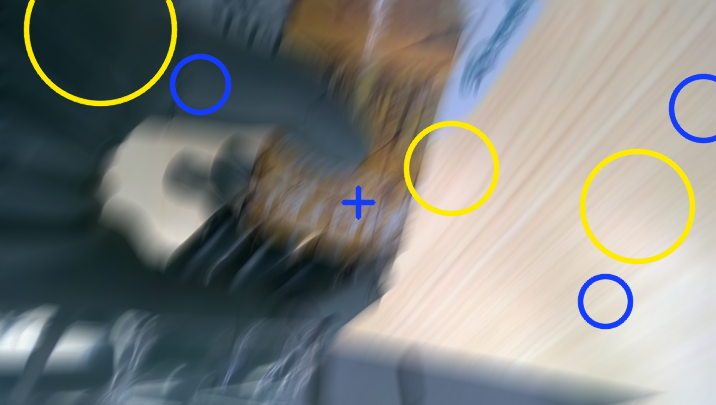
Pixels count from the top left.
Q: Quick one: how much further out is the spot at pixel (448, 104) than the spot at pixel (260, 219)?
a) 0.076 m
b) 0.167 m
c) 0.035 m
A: a
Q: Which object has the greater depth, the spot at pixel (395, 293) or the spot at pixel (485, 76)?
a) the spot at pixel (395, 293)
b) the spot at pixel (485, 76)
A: a
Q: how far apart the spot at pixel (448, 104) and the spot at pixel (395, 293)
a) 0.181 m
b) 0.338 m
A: a
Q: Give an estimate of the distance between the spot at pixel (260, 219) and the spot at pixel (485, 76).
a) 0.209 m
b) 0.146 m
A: b
